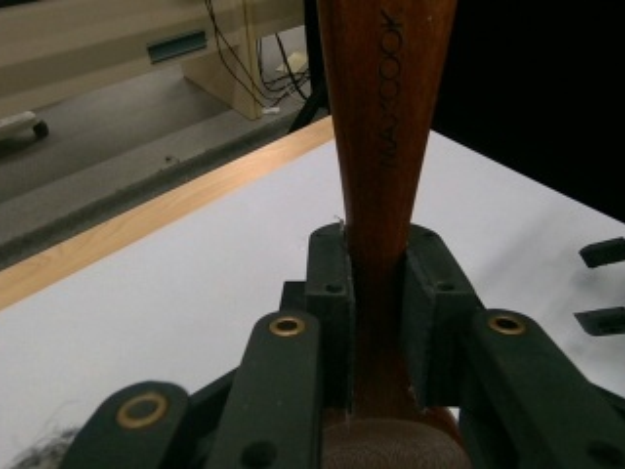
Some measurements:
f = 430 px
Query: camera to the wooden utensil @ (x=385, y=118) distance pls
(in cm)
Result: 7.2 centimeters.
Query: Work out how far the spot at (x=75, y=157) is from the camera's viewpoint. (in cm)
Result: 162.5 centimeters.
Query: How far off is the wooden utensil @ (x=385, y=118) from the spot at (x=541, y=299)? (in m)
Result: 0.403 meters.
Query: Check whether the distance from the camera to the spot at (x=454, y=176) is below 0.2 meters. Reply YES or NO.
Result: NO.
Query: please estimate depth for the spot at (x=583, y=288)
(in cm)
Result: 41.2 centimeters.
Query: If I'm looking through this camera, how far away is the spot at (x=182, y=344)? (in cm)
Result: 37.6 centimeters.
